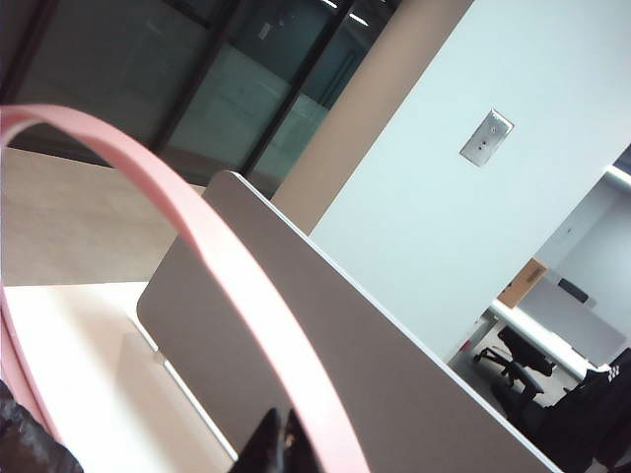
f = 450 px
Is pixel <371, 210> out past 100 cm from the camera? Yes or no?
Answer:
Yes
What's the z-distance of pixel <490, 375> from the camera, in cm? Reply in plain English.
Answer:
In this image, the depth of pixel <490, 375> is roughly 393.6 cm.
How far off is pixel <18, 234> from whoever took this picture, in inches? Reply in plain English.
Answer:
The distance from the camera to pixel <18, 234> is 80.9 in.
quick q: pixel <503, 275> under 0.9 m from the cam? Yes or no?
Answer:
No
